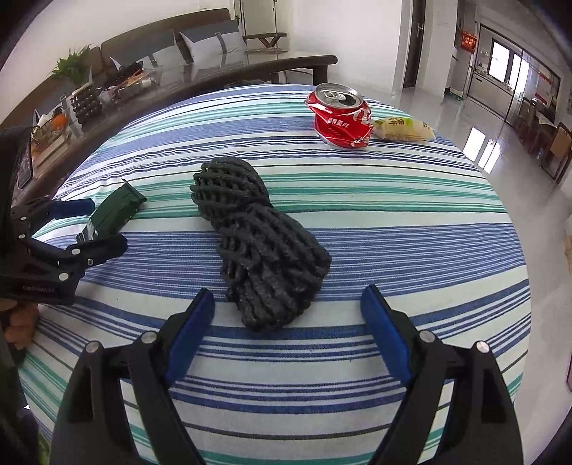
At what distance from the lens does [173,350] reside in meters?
0.068

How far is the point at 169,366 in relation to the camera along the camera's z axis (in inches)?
2.41

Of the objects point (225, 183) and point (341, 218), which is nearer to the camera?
point (225, 183)

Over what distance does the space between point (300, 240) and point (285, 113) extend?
0.252 meters

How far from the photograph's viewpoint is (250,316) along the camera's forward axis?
0.095 meters

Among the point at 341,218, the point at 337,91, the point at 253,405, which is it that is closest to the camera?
the point at 253,405

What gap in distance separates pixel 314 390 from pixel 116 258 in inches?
6.65

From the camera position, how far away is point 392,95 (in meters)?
1.853

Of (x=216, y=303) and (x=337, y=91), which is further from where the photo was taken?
(x=337, y=91)

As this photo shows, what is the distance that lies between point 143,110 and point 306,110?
14.17 inches

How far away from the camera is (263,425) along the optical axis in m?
0.077

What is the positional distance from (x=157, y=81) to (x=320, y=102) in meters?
0.614

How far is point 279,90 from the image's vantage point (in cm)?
36.8

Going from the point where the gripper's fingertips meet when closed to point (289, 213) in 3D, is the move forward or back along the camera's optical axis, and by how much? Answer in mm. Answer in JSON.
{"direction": "forward", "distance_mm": 30}

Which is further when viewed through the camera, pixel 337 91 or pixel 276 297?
pixel 337 91

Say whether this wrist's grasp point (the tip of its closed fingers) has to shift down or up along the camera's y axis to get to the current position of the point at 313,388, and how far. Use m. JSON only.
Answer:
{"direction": "down", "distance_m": 0.037}

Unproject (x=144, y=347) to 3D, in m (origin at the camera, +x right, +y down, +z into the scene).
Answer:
(-0.053, 0.042, 0.063)

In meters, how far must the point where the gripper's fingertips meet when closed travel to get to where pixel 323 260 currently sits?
0.037

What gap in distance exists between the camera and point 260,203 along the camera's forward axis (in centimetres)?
12.6

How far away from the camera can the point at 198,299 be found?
0.335ft

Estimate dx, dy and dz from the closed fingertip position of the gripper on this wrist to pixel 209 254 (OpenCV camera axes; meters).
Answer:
(-0.052, -0.025, 0.011)

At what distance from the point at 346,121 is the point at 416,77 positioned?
11.987 feet

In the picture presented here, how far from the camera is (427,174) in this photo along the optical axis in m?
0.193

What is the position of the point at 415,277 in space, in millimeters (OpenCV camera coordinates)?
(84, 26, 124)

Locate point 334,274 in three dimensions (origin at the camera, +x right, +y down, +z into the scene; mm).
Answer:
(29, 22, 128)

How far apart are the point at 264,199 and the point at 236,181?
0.071 ft

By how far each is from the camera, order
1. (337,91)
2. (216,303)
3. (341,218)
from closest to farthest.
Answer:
(216,303), (341,218), (337,91)
